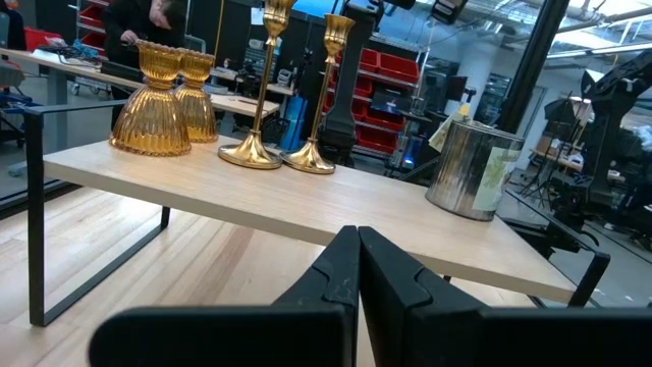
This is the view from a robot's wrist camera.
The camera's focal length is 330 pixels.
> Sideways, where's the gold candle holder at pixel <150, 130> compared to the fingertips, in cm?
16.8cm left to line up with the gold candle holder at pixel <150, 130>.
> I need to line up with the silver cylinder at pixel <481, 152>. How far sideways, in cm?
13.9cm right.
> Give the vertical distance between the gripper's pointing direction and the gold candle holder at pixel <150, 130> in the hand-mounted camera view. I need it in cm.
0.3cm up.
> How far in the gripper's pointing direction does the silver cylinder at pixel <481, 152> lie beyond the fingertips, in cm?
Something like 21.9cm.
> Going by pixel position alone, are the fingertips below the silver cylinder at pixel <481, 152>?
Yes.
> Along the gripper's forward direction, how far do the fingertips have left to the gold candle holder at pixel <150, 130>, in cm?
I'd say 19.0cm.
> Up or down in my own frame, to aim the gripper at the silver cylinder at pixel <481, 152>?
For pointing at the silver cylinder at pixel <481, 152>, the required vertical shift in the gripper frame is down.
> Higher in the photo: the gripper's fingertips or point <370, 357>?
The gripper's fingertips are higher in the photo.
